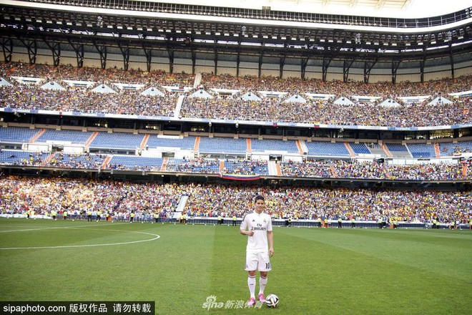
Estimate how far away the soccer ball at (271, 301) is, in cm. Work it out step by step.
Edge pixels: (271, 293), (271, 308)
Real size ≈ 29.7 cm
Size in the image = 308 - 293 = 15 px
Focal length ≈ 340 px
Depth = focal length · real size / size in the image = 340 · 29.7 / 15 = 673.2 cm
